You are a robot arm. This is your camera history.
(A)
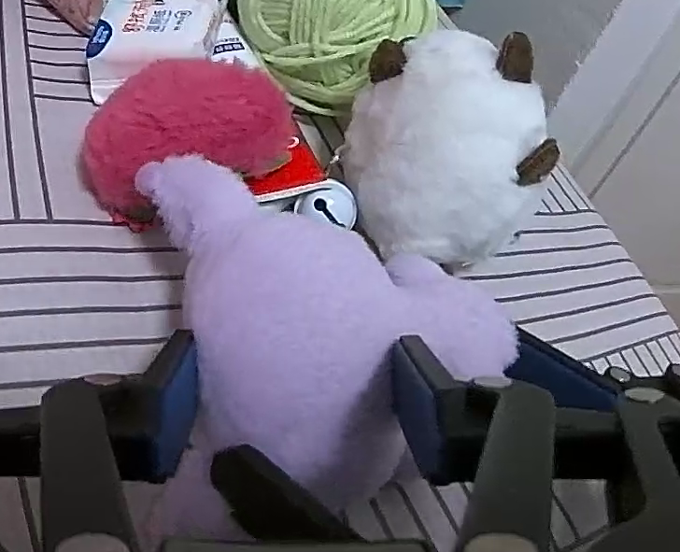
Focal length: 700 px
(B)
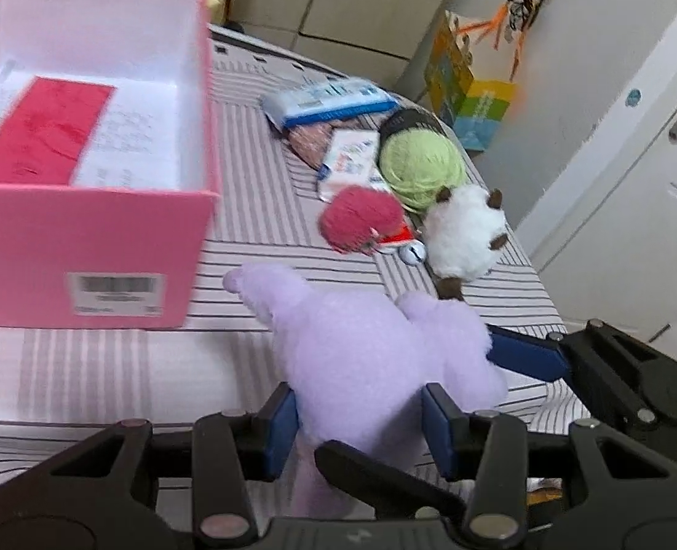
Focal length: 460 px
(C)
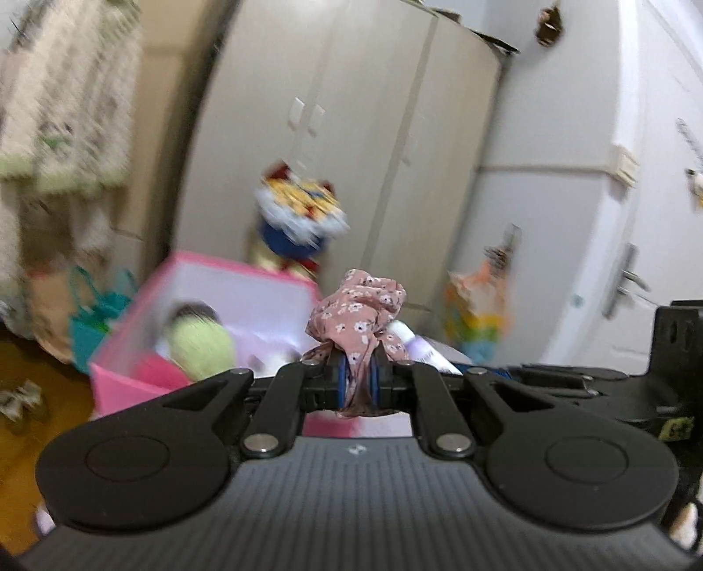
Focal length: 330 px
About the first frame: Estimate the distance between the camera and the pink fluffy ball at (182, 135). 19.5 centimetres
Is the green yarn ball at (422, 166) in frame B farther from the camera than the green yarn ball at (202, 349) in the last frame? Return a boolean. true
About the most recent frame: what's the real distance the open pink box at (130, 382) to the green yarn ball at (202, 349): 13.6 centimetres
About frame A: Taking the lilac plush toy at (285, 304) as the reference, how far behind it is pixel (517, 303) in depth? 10.7 centimetres
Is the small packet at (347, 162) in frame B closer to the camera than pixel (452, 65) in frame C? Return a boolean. true
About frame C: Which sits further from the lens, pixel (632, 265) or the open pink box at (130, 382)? pixel (632, 265)
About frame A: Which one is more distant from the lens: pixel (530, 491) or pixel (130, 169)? pixel (130, 169)
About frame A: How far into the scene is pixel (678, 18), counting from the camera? 63.8 centimetres
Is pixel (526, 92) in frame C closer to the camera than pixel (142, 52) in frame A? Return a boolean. false
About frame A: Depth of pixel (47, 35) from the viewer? 24.8 centimetres
